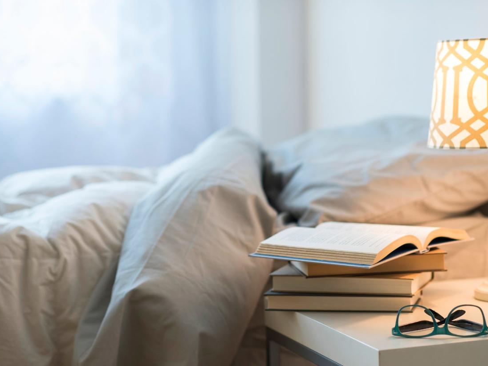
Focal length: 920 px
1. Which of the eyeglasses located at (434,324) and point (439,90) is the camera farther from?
Point (439,90)
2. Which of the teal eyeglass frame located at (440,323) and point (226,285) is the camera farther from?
Point (226,285)
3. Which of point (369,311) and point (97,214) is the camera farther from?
Point (97,214)
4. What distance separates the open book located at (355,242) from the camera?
1.42 m
